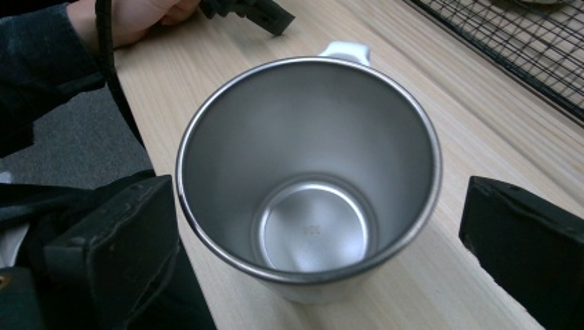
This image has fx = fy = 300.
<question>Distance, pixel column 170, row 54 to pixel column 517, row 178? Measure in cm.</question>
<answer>about 30.9 centimetres</answer>
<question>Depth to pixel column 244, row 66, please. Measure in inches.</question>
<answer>about 10.7 inches</answer>
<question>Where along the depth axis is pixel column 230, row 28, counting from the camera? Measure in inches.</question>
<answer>about 12.0 inches</answer>
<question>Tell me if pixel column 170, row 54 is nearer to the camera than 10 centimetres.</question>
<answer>no</answer>
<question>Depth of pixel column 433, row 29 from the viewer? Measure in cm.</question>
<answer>about 27.2 centimetres</answer>
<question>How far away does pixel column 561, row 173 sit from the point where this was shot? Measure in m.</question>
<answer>about 0.194 metres</answer>
